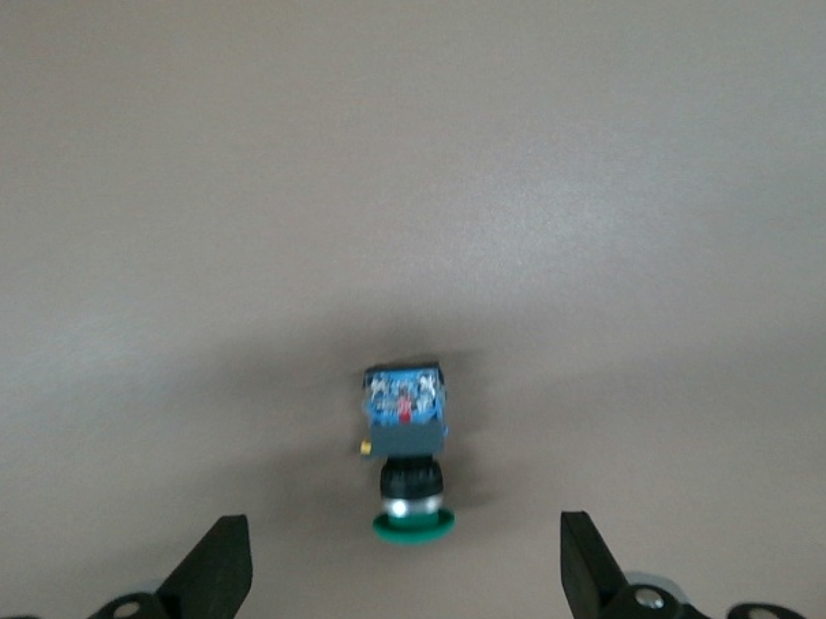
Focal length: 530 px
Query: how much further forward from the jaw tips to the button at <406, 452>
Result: 70 mm more.
